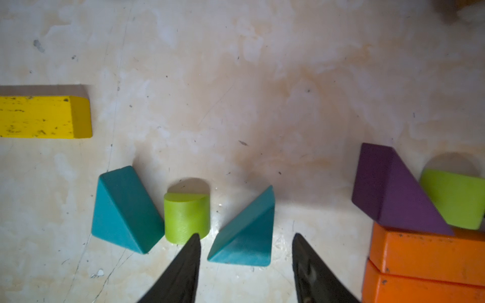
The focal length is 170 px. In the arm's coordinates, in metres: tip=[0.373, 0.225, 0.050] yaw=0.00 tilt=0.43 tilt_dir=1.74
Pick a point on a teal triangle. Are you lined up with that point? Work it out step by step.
Teal triangle: at (248, 243)
Spot straight below the gripper: (245, 236)
Offset right in the picture ~ 0.002 m
Offset up in the picture ~ -0.004 m
Picture right, in the arm's axes = (cos(yaw), sin(yaw)) = (cos(0.00), sin(0.00)) = (1.000, 0.000)
Picture up, in the arm's axes = (-sin(yaw), cos(yaw)) = (0.000, 1.000)
Move = offset right * picture right + offset up * picture up = 0.002 * (1.000, 0.000) + (-0.004) * (0.000, 1.000) = (0.002, -0.004) m
New position = tip + move = (0.373, 0.225) + (0.002, -0.004) = (0.375, 0.221) m
Distance to move = sqrt(0.002**2 + (-0.004)**2) = 0.004 m
Lined up (within 0.02 m)? 0.004 < 0.02, so yes
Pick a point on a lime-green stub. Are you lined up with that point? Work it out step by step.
Lime-green stub: at (186, 217)
Spot straight below the gripper: (245, 236)
Offset right in the picture ~ -0.043 m
Offset up in the picture ~ 0.004 m
Picture right, in the arm's axes = (cos(yaw), sin(yaw)) = (cos(0.00), sin(0.00)) = (1.000, 0.000)
Picture up, in the arm's axes = (-sin(yaw), cos(yaw)) = (0.000, 1.000)
Move = offset right * picture right + offset up * picture up = -0.043 * (1.000, 0.000) + 0.004 * (0.000, 1.000) = (-0.043, 0.004) m
New position = tip + move = (0.373, 0.225) + (-0.043, 0.004) = (0.330, 0.229) m
Distance to move = sqrt((-0.043)**2 + 0.004**2) = 0.043 m
Lined up (within 0.02 m)? 0.043 >= 0.02, so no
